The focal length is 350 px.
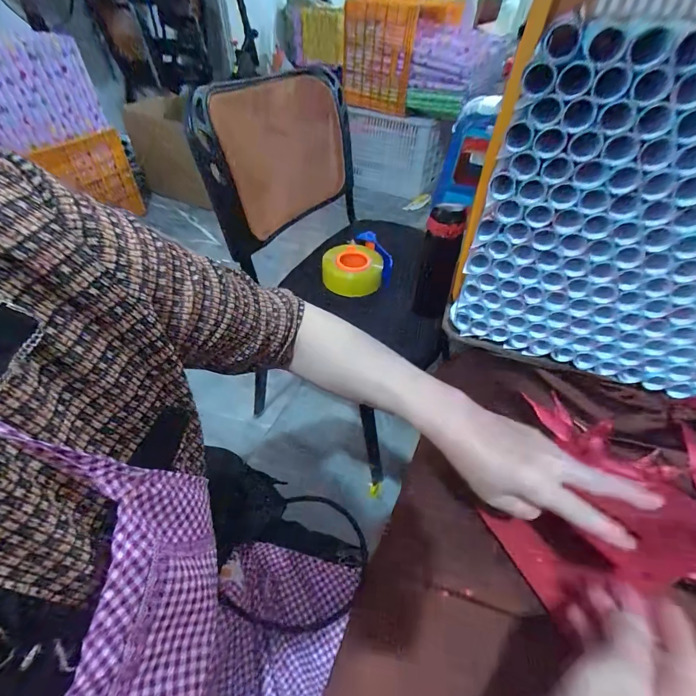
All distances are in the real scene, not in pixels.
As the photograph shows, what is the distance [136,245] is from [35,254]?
0.055 m

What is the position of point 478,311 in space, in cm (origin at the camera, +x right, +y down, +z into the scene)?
(18.7, -5.3, 50.3)

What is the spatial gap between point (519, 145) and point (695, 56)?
13.2 cm

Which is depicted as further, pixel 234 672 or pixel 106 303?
pixel 234 672

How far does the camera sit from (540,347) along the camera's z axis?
1.640 ft

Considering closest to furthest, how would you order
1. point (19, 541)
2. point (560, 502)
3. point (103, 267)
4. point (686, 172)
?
1. point (19, 541)
2. point (103, 267)
3. point (560, 502)
4. point (686, 172)

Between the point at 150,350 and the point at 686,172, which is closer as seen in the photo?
the point at 150,350

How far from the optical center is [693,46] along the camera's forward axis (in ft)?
0.908

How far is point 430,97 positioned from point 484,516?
6.002 feet

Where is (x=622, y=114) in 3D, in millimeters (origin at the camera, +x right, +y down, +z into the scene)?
(249, -211, 318)

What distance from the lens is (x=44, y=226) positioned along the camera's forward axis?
168 millimetres

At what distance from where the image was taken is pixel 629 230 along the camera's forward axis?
374 millimetres

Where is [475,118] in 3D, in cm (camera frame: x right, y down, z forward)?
(48.9, -88.2, 134.4)

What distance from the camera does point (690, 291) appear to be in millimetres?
390

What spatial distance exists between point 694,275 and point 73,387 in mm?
563

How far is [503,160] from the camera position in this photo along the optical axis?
37.5cm

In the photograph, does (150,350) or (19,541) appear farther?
(150,350)

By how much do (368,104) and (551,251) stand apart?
1.829m

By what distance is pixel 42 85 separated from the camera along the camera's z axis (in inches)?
56.01

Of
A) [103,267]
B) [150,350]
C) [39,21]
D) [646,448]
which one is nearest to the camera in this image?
[103,267]

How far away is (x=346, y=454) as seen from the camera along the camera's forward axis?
0.950 metres

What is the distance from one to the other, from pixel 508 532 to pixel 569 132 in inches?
15.74

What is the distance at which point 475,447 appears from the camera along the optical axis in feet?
0.973
